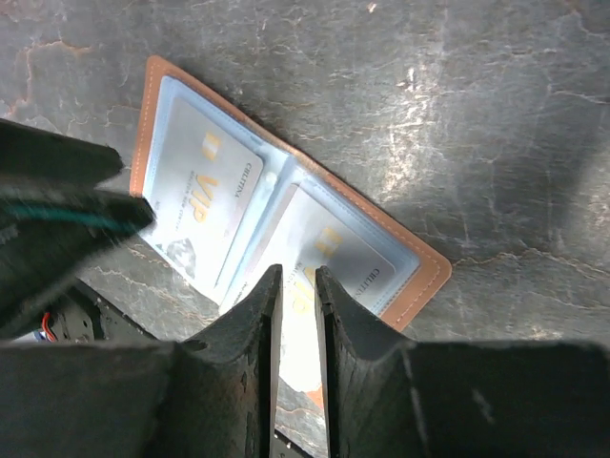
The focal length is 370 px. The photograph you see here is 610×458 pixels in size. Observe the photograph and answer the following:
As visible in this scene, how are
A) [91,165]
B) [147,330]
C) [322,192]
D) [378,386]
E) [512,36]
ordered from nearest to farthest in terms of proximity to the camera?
[378,386] < [512,36] < [322,192] < [91,165] < [147,330]

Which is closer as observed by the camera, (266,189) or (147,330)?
(266,189)

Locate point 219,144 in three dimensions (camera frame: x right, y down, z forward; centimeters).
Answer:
(-3.6, -3.6, 15.9)

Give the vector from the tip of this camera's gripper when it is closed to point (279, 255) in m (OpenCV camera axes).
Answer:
(-0.008, -0.007, 0.011)

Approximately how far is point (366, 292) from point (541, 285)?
0.06m

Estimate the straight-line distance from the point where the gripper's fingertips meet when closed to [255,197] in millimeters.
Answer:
37

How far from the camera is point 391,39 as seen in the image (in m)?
0.12

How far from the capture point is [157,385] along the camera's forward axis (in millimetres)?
32

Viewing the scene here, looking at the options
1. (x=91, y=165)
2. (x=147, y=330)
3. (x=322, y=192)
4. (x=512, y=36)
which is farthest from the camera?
(x=147, y=330)

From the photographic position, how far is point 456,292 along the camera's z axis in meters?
0.13

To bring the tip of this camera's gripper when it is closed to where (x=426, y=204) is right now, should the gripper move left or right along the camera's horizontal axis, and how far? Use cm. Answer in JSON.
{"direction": "right", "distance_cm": 4.5}

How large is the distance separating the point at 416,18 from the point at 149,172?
5.72 inches

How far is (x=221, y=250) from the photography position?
7.05 inches

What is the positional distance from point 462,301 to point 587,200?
1.97 inches

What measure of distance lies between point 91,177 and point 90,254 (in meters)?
0.07

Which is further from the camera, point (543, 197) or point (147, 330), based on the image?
point (147, 330)

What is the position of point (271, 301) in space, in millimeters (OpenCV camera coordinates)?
(-9, 20, 106)

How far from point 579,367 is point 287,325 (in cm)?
14.7

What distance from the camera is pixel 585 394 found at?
32 millimetres

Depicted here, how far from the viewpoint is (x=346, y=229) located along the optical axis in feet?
0.47

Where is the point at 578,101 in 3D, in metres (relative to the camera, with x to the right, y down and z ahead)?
(0.073, -0.034, 0.098)

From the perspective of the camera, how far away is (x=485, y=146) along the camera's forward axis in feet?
0.37

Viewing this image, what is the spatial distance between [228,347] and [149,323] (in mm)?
221

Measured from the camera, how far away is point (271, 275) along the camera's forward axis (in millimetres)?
133

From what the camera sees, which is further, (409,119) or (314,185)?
(314,185)

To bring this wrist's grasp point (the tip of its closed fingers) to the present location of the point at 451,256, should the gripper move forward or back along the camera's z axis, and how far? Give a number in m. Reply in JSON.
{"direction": "back", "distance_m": 0.019}

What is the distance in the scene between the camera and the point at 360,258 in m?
0.14
